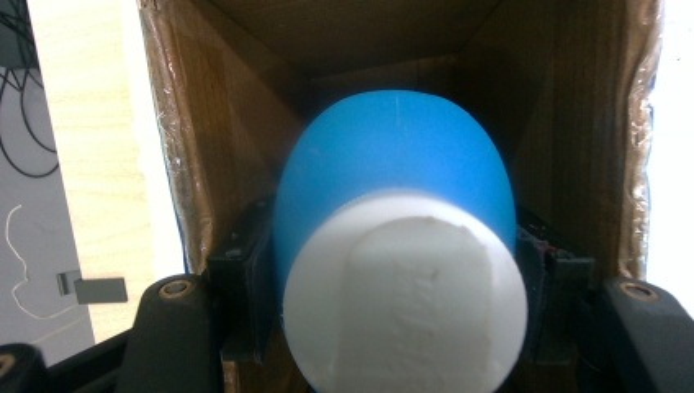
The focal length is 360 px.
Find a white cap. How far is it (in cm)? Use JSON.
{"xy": [406, 308], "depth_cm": 5.7}
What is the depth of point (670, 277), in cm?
22.4
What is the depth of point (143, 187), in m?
0.28
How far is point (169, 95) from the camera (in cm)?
7.8
